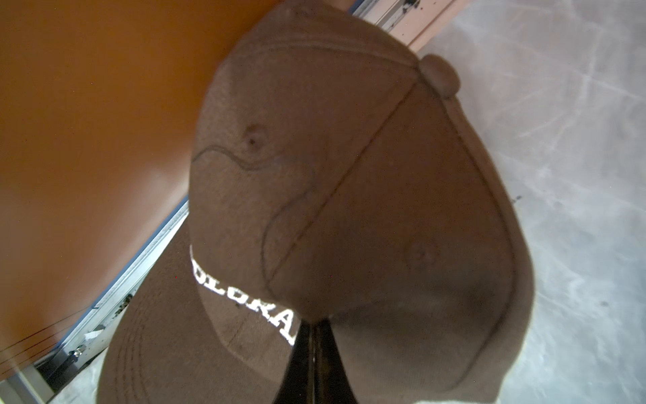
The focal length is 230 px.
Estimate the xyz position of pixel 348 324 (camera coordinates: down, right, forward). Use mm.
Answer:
(42, 11, 81)

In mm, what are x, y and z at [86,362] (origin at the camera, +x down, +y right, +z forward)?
(171, -254, 250)

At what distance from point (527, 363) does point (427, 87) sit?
0.439 ft

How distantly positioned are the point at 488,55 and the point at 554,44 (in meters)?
0.02

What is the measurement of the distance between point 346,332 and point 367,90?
8.2cm

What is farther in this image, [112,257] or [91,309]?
[91,309]

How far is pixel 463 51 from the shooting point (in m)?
0.10

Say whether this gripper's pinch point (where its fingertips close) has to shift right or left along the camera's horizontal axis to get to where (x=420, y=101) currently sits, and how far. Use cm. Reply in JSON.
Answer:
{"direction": "right", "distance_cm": 3.9}

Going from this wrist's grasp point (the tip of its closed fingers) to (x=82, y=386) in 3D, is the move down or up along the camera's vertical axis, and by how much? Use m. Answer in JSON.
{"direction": "down", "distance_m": 0.094}

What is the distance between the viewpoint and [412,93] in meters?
0.08

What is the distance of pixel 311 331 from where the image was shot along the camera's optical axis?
0.268 ft

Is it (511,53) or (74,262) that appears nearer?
(511,53)

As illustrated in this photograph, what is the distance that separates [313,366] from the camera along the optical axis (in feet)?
0.22

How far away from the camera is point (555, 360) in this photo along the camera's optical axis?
0.11 metres

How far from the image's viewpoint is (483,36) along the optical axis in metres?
0.10

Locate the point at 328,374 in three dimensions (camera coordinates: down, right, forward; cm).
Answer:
(4.8, 0.4, 6.5)

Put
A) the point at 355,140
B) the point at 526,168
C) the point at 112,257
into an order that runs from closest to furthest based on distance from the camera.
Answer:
the point at 355,140 → the point at 526,168 → the point at 112,257

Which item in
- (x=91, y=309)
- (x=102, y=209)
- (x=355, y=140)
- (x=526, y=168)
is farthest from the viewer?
(x=91, y=309)

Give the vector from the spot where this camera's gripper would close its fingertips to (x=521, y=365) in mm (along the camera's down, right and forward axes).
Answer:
(28, 102, 17)

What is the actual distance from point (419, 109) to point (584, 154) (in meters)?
0.08

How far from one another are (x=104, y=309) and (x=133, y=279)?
5.6 cm

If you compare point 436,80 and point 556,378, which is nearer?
point 436,80

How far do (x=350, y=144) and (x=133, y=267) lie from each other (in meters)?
0.24

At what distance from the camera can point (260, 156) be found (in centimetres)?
7.9

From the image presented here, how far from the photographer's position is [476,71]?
0.10 meters

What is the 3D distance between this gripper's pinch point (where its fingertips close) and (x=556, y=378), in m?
0.12

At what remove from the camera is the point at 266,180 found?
0.08 metres
